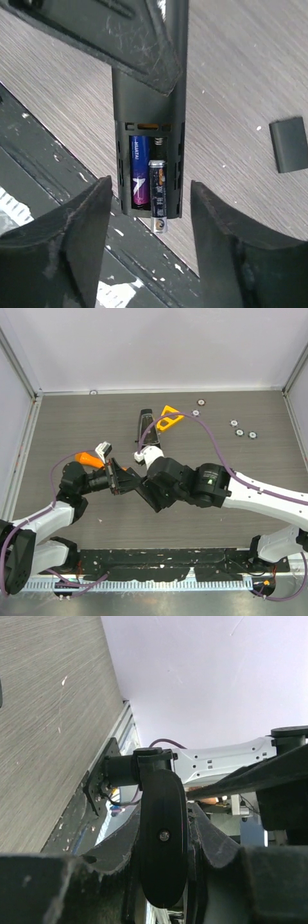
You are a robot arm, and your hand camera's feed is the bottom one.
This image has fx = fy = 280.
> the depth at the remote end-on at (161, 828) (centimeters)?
9.2 centimeters
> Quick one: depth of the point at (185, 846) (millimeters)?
91 millimeters
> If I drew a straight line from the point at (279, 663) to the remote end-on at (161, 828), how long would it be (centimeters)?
75.6 centimeters
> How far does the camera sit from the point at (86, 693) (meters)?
0.540 meters
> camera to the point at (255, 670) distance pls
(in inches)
28.3 inches
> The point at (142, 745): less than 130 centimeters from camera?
yes
